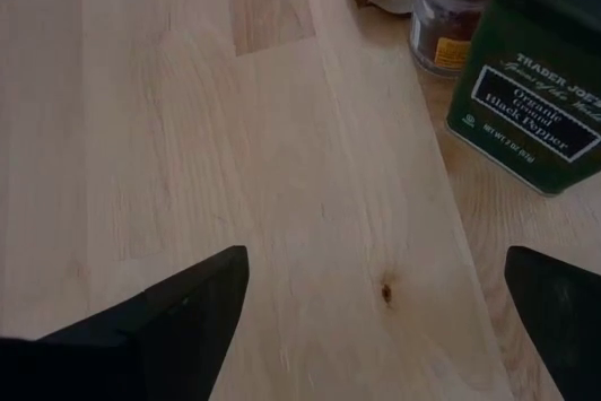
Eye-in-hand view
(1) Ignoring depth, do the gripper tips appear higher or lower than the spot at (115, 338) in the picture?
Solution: higher
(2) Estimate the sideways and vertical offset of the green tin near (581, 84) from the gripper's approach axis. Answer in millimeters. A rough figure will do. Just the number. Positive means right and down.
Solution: 53, -52
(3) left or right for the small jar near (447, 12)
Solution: right
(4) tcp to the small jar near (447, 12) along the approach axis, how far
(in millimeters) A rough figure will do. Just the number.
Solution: 56
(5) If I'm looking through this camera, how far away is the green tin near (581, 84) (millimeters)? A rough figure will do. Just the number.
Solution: 98
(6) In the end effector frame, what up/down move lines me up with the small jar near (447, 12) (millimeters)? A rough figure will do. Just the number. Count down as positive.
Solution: -75
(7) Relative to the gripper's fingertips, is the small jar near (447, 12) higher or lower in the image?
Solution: higher
